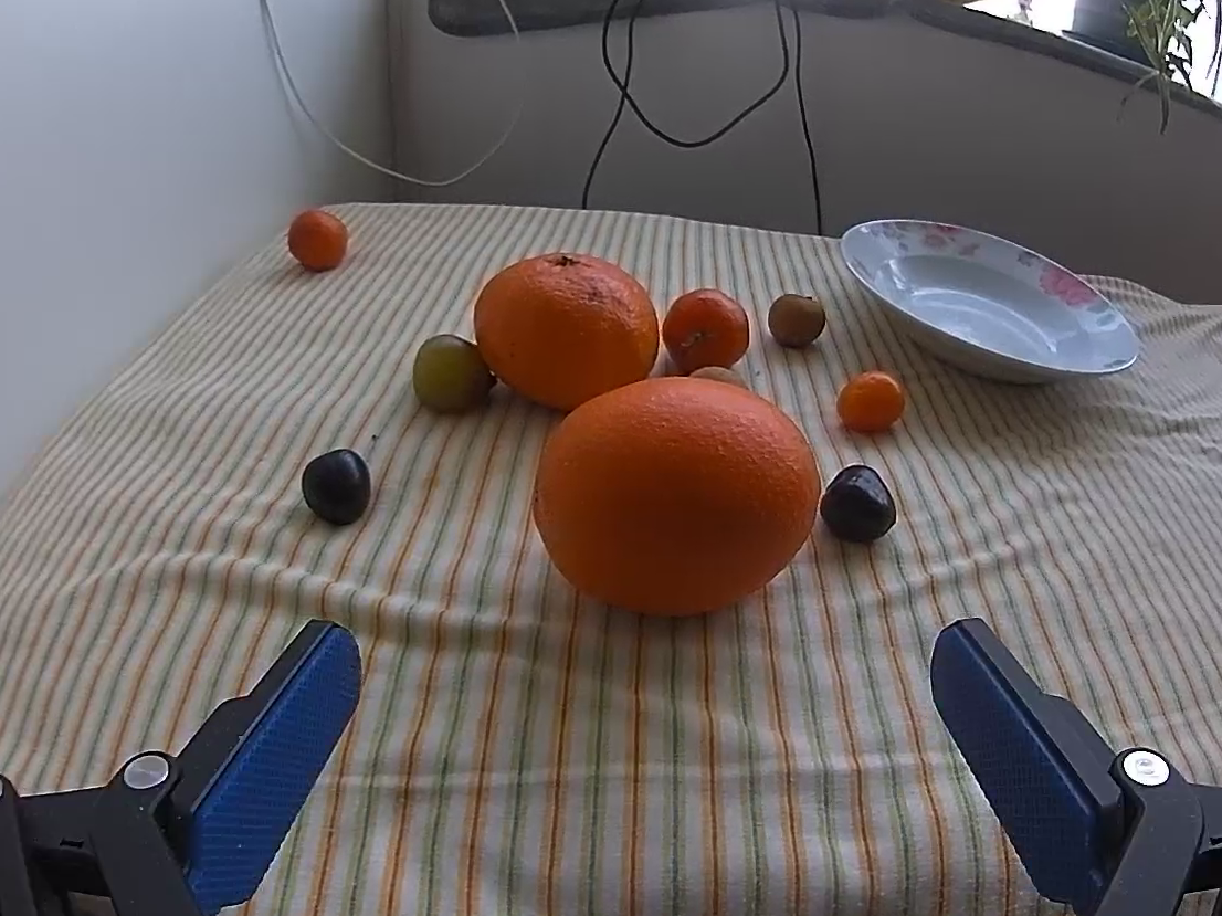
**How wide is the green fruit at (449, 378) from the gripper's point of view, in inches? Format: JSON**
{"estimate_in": 1.2}

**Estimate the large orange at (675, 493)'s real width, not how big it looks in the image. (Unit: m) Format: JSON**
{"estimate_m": 0.071}

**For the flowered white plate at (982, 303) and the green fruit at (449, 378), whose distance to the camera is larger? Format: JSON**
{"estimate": "flowered white plate"}

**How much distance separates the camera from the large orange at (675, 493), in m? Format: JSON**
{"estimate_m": 0.157}

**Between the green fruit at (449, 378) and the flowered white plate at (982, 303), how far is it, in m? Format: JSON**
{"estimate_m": 0.304}

